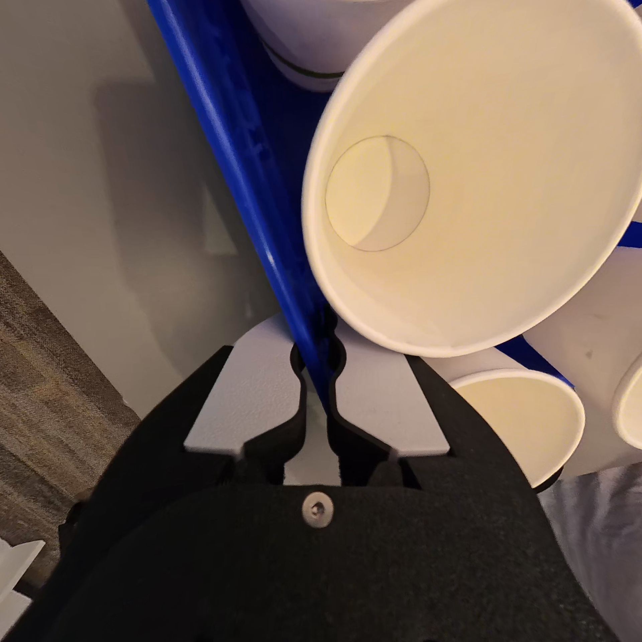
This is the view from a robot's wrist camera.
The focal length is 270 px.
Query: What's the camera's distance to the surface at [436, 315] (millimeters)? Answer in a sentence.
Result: It's about 105 mm away.
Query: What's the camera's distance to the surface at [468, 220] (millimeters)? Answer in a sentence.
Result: It's about 123 mm away.
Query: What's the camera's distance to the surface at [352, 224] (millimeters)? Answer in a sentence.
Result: It's about 162 mm away.
